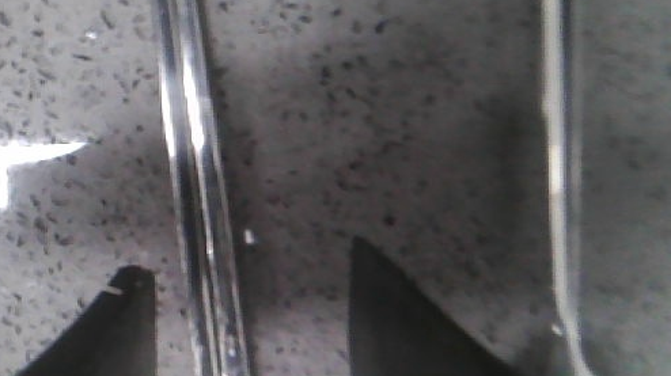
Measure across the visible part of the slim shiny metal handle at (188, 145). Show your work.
Actual size ≈ 1.1 cm
Edge pixels: (168, 148), (218, 142)
Size in the image = √((218 − 168)² + (148 − 142)²) = 50 px
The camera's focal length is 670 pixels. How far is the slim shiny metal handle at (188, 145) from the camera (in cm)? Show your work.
Distance from the camera = focal length × actual size ÷ size in the image = 670 × 1.1 ÷ 50 = 14.7 cm
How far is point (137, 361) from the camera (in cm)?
9.9
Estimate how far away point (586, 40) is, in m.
0.139
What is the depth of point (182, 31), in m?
0.135
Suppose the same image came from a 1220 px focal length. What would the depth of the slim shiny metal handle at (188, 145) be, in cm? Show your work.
Distance from the camera = focal length × actual size ÷ size in the image = 1220 × 1.1 ÷ 50 = 26.8 cm
